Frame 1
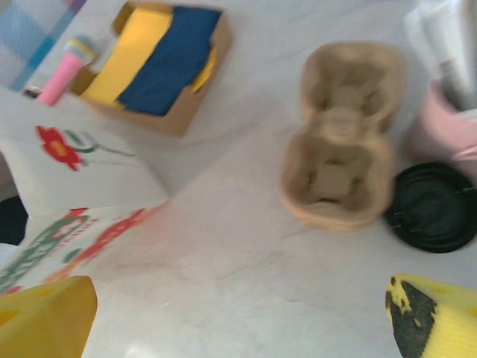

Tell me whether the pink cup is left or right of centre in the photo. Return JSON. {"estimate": "right"}
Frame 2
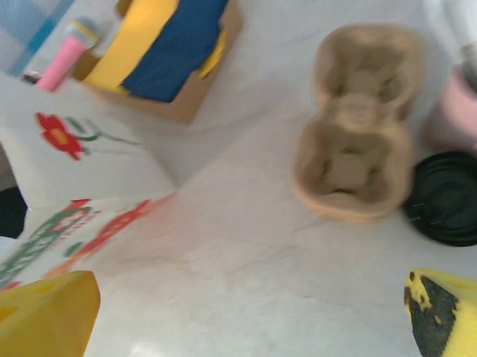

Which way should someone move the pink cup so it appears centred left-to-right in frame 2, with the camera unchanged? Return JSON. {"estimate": "left"}
